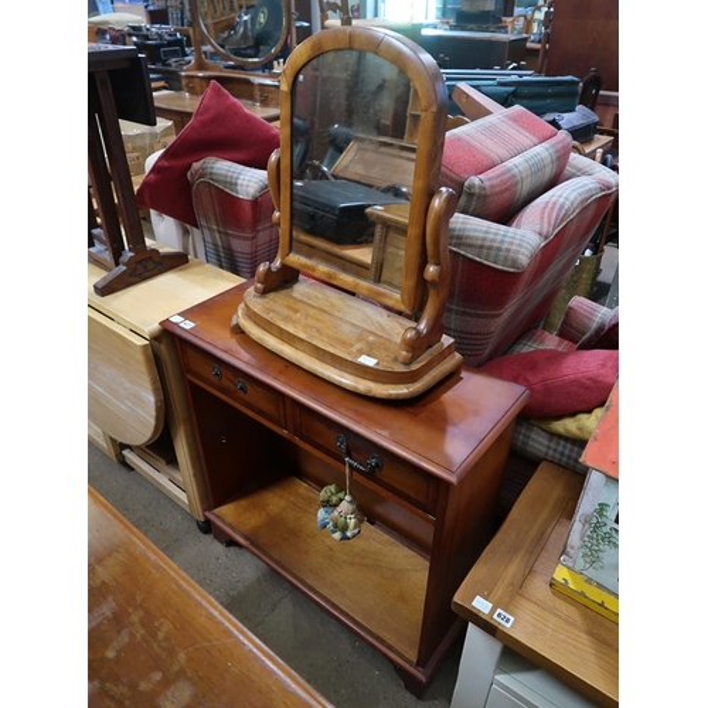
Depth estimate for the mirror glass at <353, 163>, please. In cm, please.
Approximately 153.8 centimetres

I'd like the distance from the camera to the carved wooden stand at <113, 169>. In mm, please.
Approximately 1836 millimetres

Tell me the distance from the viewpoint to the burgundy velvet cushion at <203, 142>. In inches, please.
Approximately 77.1 inches

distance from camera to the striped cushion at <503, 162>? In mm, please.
Approximately 1868 millimetres

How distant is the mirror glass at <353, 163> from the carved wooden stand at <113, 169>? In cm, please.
Approximately 64.7 centimetres

